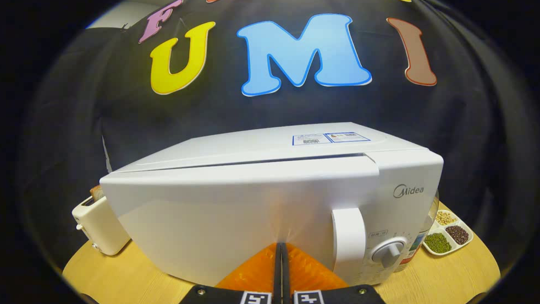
### Between the microwave @ (x=268, y=210) and point (x=148, y=104), what's closest to the camera?
The microwave @ (x=268, y=210).

### Looking at this photo, what's the depth of point (x=307, y=92), in millimetres?
Roughly 448 millimeters.

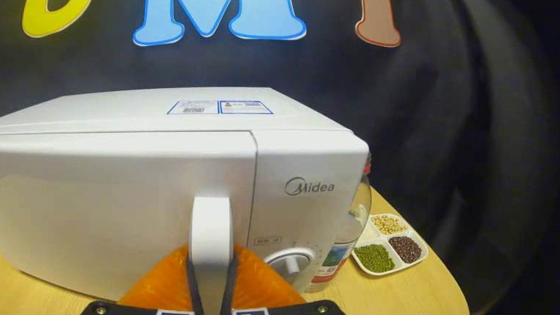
### Between point (x=323, y=214) and the white divided dish @ (x=390, y=244), what's closest to the camera?
Point (x=323, y=214).

### Looking at this photo, what's the depth of point (x=217, y=2), in millimetres?
Roughly 368 millimeters.

